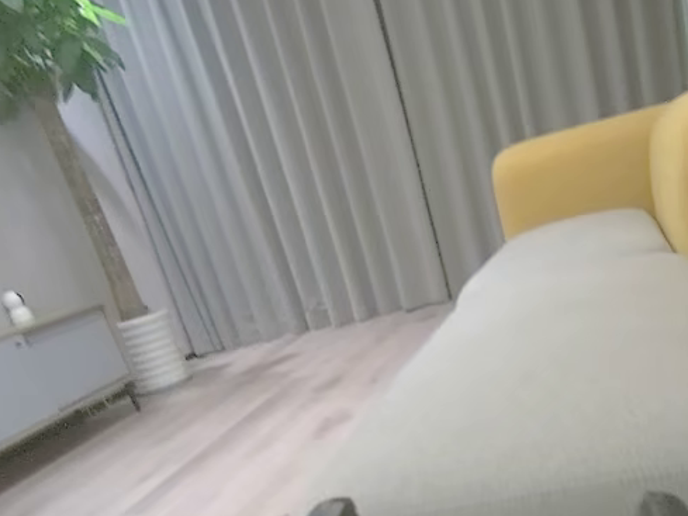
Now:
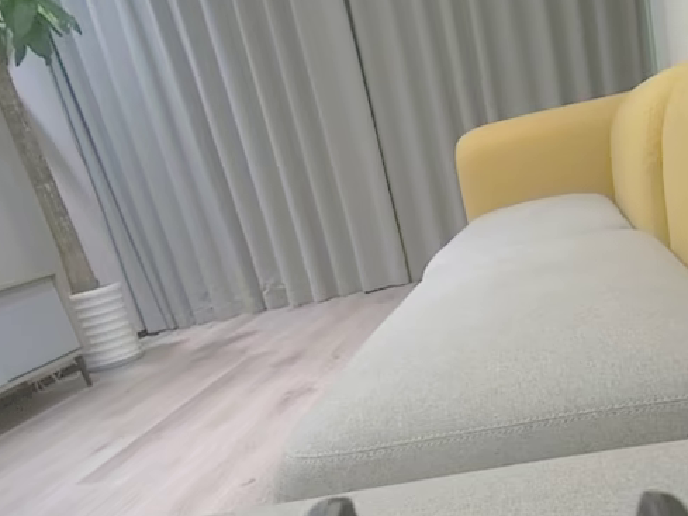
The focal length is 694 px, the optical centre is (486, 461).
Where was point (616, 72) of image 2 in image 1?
[655, 78]
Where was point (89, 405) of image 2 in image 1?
[137, 431]
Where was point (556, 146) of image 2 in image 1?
[593, 161]
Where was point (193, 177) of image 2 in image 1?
[236, 202]
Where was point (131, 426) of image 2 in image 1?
[174, 455]
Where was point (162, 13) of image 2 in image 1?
[203, 43]
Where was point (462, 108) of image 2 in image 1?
[499, 123]
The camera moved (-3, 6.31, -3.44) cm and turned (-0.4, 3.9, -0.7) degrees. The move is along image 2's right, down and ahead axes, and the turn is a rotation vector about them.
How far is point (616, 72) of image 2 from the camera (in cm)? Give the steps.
In image 1: (655, 78)
Lens distortion: small
Without the rotation = (655, 78) rotated by (0.4, -3.9, 0.7) degrees = (611, 79)
Parallax in y = 79 - 72 = 7 px, too small to triangulate
Depth ≈ 344.0 cm
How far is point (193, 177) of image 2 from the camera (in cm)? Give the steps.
In image 1: (236, 202)
Lens distortion: small
Without the rotation = (236, 202) rotated by (0.4, -3.9, 0.7) degrees = (184, 186)
Parallax in x = 184 - 193 = -9 px, too small to triangulate
Depth ≈ 378.7 cm
